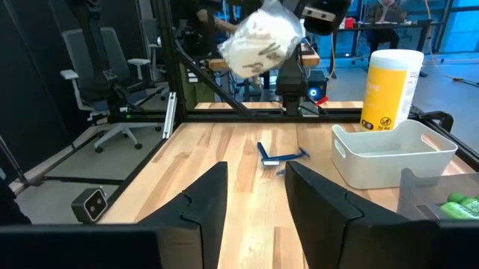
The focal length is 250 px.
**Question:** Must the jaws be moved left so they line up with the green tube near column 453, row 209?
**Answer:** No

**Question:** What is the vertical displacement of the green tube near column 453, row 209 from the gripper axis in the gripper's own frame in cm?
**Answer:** 19 centimetres down

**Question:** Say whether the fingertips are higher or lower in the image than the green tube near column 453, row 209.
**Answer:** Higher

